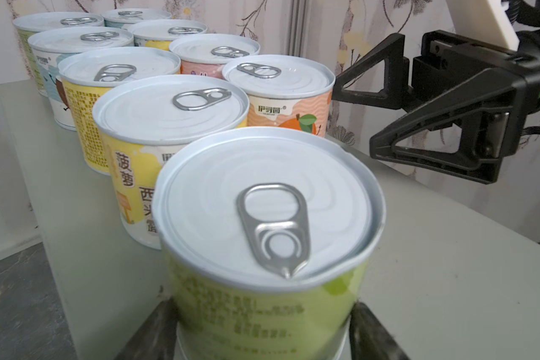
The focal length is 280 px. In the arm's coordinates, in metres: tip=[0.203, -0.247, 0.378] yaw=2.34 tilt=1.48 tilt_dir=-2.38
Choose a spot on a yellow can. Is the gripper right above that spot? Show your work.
Yellow can: at (172, 134)
Where the gripper would land: (260, 315)
Error right in the picture: about -0.039 m
Error up in the picture: about 0.053 m
Picture right, in the arm's axes = (cos(yaw), sin(yaw)) = (cos(2.34), sin(2.34)) = (-0.696, 0.718)
Picture up, in the arm's axes = (-sin(yaw), cos(yaw)) = (-0.718, -0.696)
Move = error right * picture right + error up * picture up = -0.039 * (-0.696, 0.718) + 0.053 * (-0.718, -0.696) = (-0.011, -0.065) m
New position = tip + move = (0.203, -0.247) + (-0.011, -0.065) = (0.192, -0.312) m
Length of the move = sqrt((-0.011)^2 + (-0.065)^2) = 0.066 m
Lined up (within 0.02 m)? 0.066 >= 0.02, so no
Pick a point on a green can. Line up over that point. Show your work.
Green can: at (269, 253)
Where the gripper would land: (260, 315)
Error right in the picture: about 0.000 m
Error up in the picture: about -0.006 m (as if seen from straight overhead; perspective puts the point's pixel above the landing spot)
Picture right, in the arm's axes = (cos(yaw), sin(yaw)) = (cos(2.34), sin(2.34)) = (-0.696, 0.718)
Picture up, in the arm's axes = (-sin(yaw), cos(yaw)) = (-0.718, -0.696)
Move = error right * picture right + error up * picture up = 0.000 * (-0.696, 0.718) + (-0.006) * (-0.718, -0.696) = (0.004, 0.004) m
New position = tip + move = (0.203, -0.247) + (0.004, 0.004) = (0.207, -0.243) m
Length of the move = sqrt(0.004^2 + 0.004^2) = 0.006 m
Lined up already (within 0.02 m)? 0.006 < 0.02, so yes
